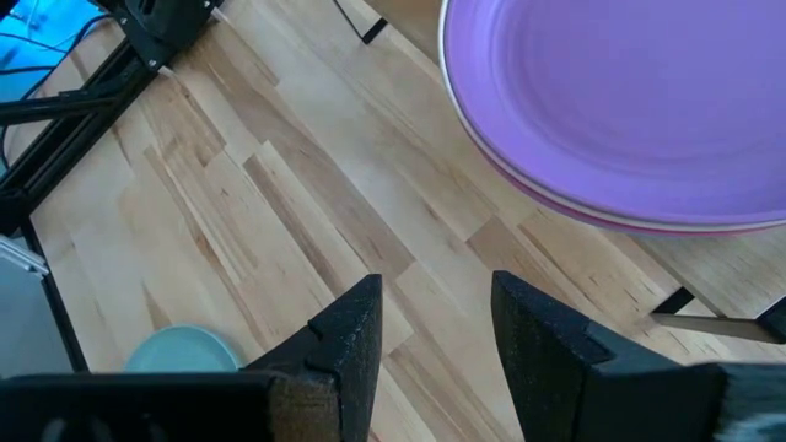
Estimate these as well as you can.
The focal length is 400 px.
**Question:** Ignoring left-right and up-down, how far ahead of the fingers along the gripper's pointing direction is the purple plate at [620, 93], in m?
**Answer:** 0.091 metres.

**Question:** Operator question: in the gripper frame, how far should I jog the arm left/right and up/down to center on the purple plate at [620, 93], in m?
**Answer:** 0.088 metres to the right, then 0.047 metres up.

